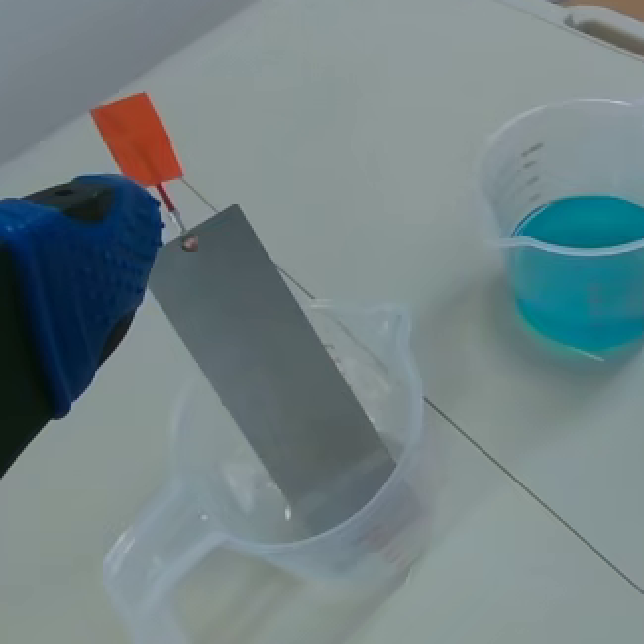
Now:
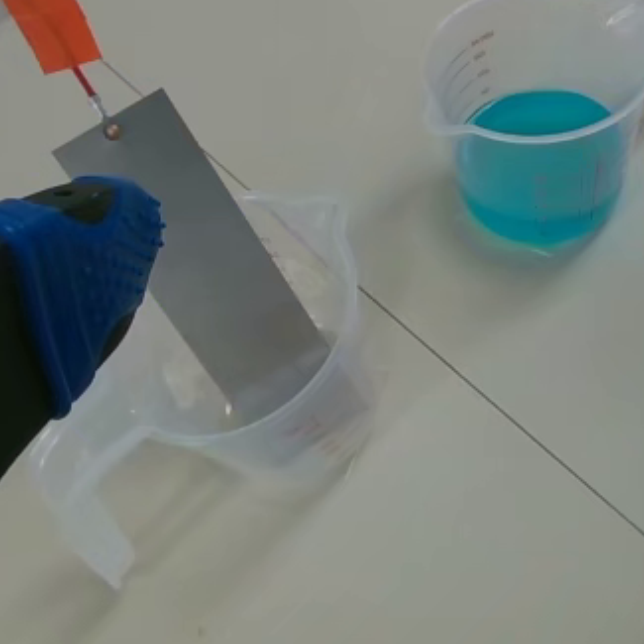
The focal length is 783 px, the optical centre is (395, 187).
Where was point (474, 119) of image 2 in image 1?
[525, 226]
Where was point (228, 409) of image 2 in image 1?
[289, 513]
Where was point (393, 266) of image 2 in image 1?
[447, 369]
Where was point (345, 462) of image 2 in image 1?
[405, 570]
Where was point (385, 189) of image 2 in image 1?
[438, 291]
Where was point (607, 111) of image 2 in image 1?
out of view
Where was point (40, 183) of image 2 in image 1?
hidden
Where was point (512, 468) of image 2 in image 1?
[572, 579]
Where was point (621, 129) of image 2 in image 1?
out of view
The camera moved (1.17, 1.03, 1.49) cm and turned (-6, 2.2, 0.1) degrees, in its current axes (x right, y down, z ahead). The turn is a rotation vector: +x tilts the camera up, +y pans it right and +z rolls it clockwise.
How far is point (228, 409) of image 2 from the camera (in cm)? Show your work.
Match in image 1: (289, 513)
Lens distortion: small
With the camera's turn undone = (289, 513) rotated by (6, -2.2, -0.1) degrees = (263, 422)
Parallax in x = 263 − 228 = 35 px
Pixels from centre = 263 − 395 = -132 px
Depth = (focal length × move right − pixels from centre × move ahead) / parallax = (783 × 1.17 − (-132) × 1.49) / 35 = (916.11 − (-196.68)) / 35 = 1112.79 / 35 = 31.8 cm
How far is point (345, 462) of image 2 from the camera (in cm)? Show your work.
Match in image 1: (405, 570)
Lens distortion: small
With the camera's turn undone = (405, 570) rotated by (6, -2.2, -0.1) degrees = (376, 473)
Parallax in x = 376 − 345 = 31 px
Pixels from centre = 376 − 395 = -19 px
Depth = (focal length × move right − pixels from centre × move ahead) / parallax = (783 × 1.17 − (-19) × 1.49) / 31 = (916.11 − (-28.31)) / 31 = 944.42 / 31 = 30.5 cm
